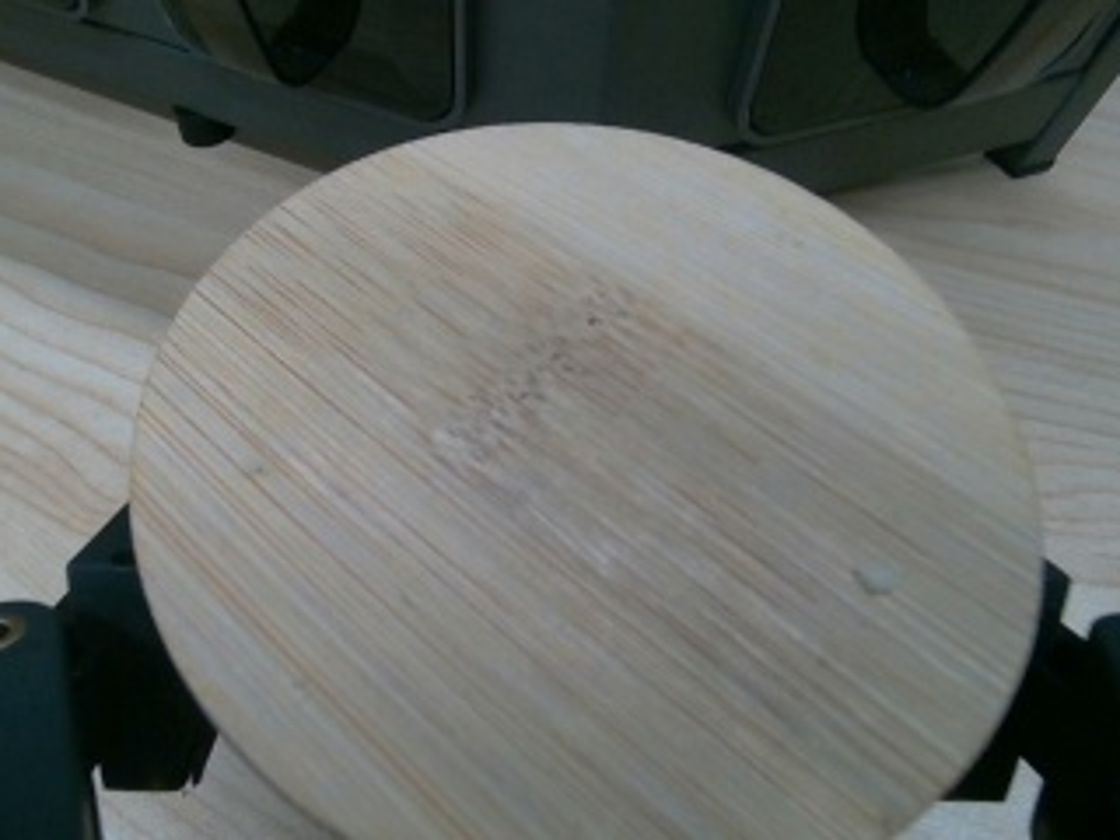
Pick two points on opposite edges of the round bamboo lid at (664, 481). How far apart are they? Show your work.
Actual span: about 8.2 cm
Endpoints: (131, 481), (1034, 481)
Span in pixels = 1034 - 131 = 903 px
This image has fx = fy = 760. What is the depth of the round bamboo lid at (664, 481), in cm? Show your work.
Depth = focal length * actual span / span in pixels = 760 * 8.2 / 903 = 6.9 cm
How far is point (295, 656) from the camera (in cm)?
6.2
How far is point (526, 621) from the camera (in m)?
0.062
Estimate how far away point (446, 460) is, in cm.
6.9
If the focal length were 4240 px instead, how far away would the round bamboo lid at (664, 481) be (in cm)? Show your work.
Depth = focal length * actual span / span in pixels = 4240 * 8.2 / 903 = 38.5 cm
